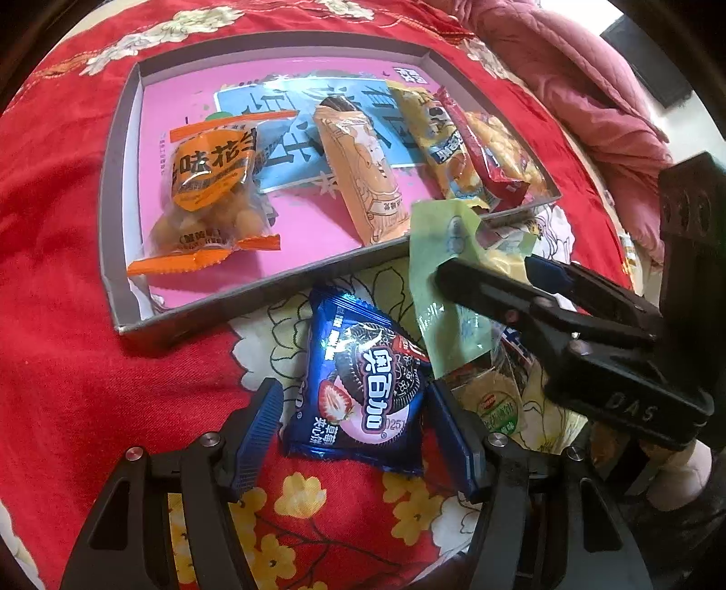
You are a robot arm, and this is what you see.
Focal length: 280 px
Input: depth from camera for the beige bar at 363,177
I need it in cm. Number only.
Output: 11.9
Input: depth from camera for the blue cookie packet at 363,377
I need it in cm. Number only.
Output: 10.5
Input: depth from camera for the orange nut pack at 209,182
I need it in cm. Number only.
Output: 8.9
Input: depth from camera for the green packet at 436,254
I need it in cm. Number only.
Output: 11.6
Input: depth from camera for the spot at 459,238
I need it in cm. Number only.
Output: 11.7
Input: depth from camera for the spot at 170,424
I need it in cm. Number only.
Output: 8.6
